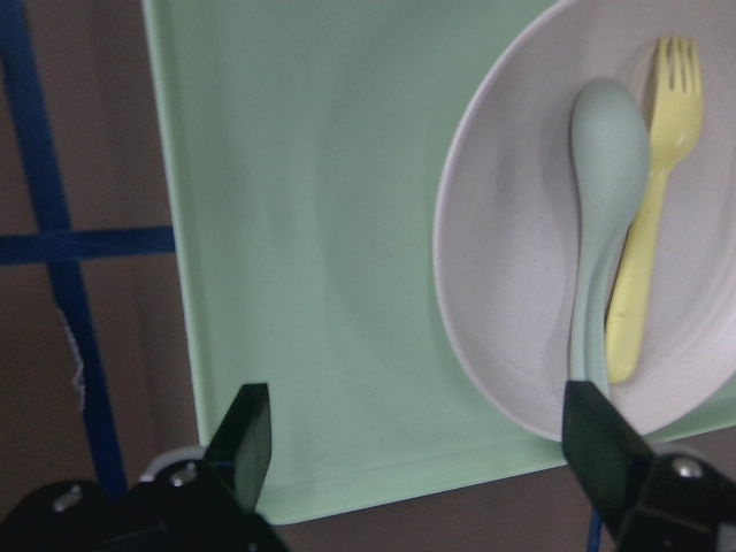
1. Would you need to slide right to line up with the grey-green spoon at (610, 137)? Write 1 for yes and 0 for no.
1
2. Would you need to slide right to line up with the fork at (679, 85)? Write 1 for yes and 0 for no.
1
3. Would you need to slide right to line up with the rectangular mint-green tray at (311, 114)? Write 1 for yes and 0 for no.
0
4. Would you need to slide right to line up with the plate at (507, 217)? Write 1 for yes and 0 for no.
1
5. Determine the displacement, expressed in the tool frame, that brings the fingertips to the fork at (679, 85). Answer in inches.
right: 4.6 in, up: 4.1 in, forward: 3.9 in
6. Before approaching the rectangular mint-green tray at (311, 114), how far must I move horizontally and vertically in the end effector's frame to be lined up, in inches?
left: 1.5 in, up: 3.5 in
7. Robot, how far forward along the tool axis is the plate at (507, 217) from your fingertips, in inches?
3.4 in
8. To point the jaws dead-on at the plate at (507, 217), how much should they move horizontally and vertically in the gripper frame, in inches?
right: 1.7 in, up: 1.8 in
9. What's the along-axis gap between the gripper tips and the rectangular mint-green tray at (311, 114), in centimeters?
6.3 cm
